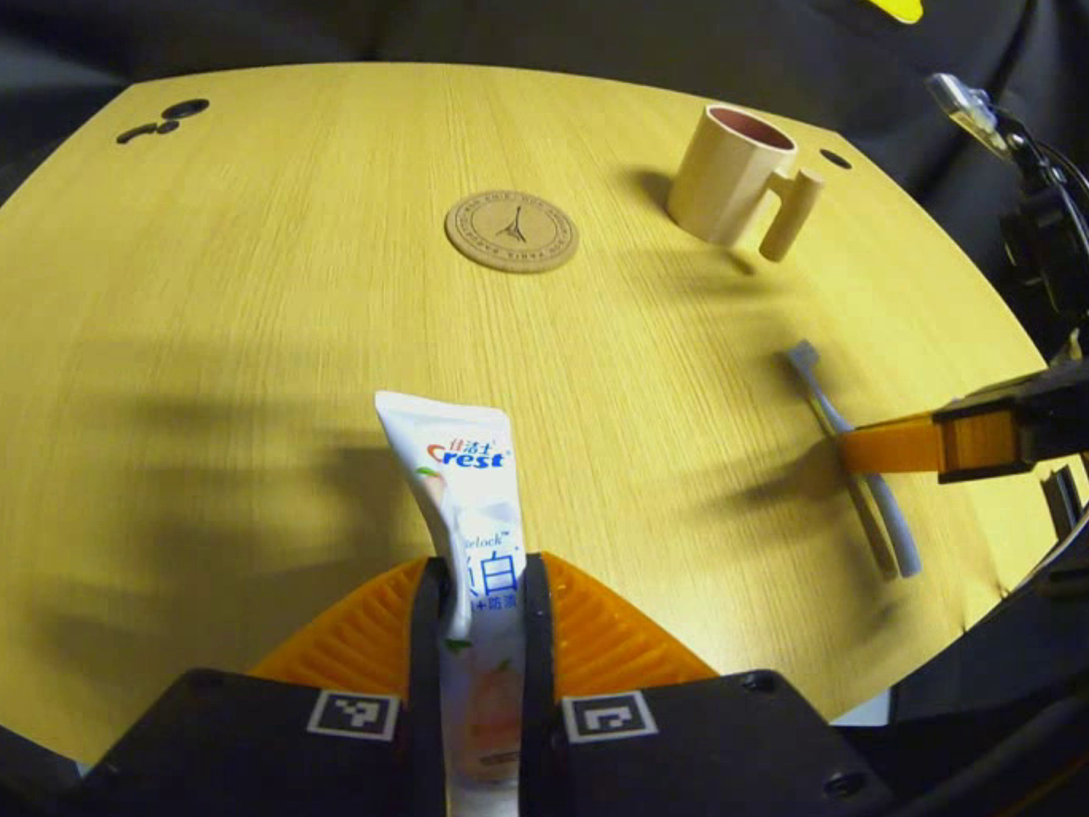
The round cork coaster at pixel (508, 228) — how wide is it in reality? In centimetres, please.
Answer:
around 9.0 cm
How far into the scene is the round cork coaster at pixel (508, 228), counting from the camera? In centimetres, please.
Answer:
around 33.5 cm
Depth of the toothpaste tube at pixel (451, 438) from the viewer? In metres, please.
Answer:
around 0.141 m
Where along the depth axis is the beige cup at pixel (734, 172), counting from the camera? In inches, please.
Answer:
around 12.5 in
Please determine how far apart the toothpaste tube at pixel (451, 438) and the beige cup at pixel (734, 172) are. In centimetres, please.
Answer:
around 30.7 cm
